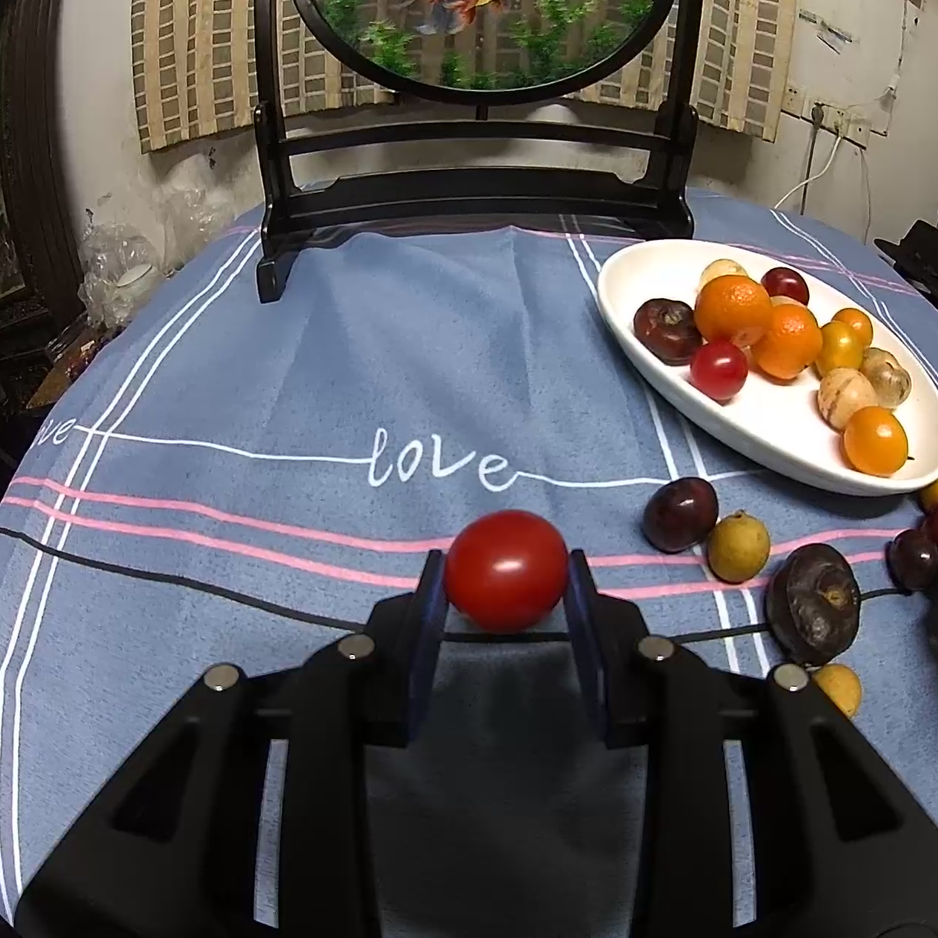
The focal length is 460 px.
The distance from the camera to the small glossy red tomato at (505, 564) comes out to 102 millimeters.
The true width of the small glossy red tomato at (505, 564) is 29 millimeters.
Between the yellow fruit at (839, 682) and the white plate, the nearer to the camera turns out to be the yellow fruit.
